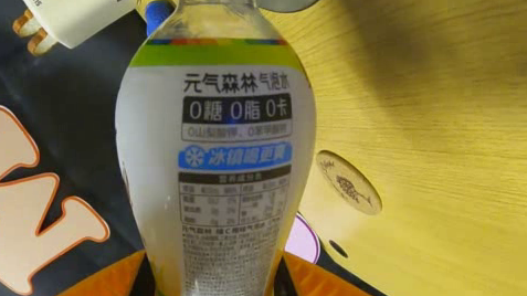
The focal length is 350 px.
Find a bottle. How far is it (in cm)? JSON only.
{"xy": [214, 108], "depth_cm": 8.2}
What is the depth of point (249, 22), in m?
0.094
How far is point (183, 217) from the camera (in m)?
0.087
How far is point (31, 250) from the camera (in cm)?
62.4
